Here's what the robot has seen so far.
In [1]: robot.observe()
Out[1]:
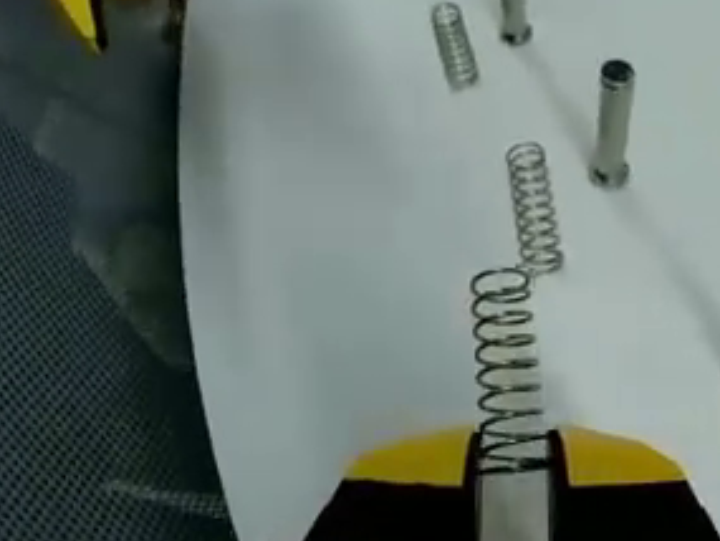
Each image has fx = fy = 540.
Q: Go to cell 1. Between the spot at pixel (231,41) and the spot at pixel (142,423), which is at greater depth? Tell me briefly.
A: The spot at pixel (231,41) is the more distant one.
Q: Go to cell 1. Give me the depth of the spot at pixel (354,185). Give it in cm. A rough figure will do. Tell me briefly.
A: The camera is 23 cm from the spot at pixel (354,185).
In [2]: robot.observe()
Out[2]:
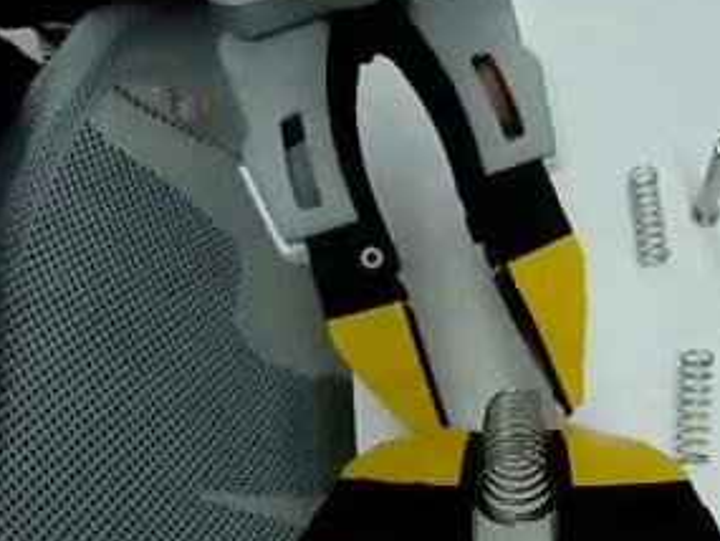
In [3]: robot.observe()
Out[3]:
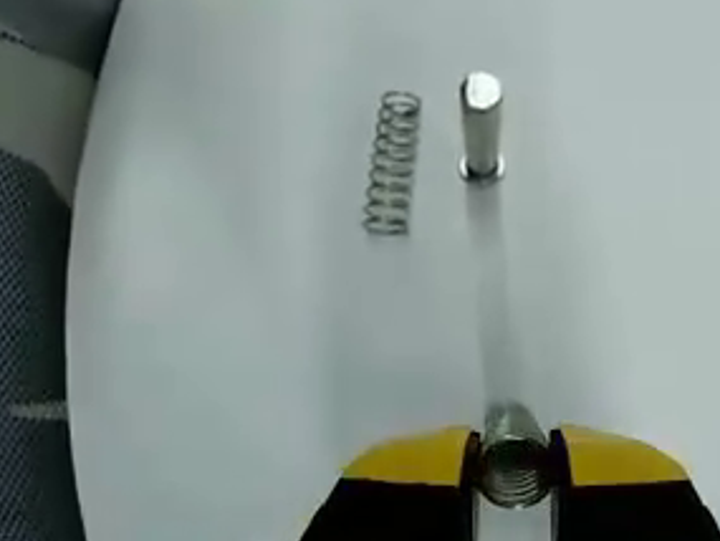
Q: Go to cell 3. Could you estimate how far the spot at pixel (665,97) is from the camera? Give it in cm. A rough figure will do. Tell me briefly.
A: I'd say 18 cm.
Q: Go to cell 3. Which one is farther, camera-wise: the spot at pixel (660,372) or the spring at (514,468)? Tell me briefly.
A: The spot at pixel (660,372) is further away.
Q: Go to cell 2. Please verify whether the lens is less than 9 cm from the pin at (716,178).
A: no
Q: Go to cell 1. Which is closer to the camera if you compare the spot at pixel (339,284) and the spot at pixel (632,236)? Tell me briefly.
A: The spot at pixel (632,236) sits closer.
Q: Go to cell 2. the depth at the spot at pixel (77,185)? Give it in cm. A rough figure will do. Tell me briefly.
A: 22 cm.
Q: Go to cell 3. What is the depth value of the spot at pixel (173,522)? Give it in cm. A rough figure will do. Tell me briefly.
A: About 19 cm.
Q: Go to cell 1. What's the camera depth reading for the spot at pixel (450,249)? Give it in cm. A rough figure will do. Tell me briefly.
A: Its depth is about 20 cm.
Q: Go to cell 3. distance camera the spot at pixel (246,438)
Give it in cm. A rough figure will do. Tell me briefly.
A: Roughly 19 cm from the viewpoint.
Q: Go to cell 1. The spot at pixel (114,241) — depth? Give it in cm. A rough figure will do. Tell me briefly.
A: I'd say 27 cm.
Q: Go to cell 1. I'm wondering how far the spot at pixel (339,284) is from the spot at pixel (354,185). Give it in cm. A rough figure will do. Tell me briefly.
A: That's roughly 5 cm.
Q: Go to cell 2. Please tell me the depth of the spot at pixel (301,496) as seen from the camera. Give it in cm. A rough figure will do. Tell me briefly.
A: Approximately 26 cm.
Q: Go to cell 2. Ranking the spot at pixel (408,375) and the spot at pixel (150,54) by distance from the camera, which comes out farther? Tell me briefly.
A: The spot at pixel (150,54) sits farther back.
